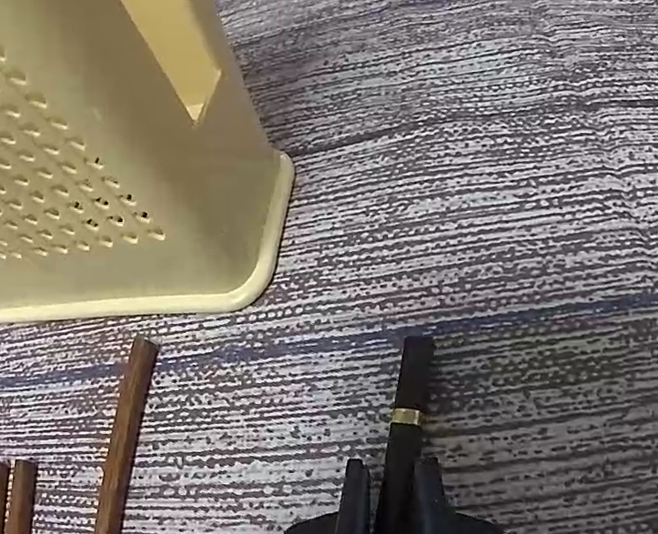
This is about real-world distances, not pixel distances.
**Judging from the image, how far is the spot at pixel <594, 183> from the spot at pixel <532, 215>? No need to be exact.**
2cm

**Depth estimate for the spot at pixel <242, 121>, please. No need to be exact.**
16cm

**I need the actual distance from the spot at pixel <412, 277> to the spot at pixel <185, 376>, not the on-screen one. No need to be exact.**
7cm

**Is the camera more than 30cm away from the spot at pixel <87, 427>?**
no

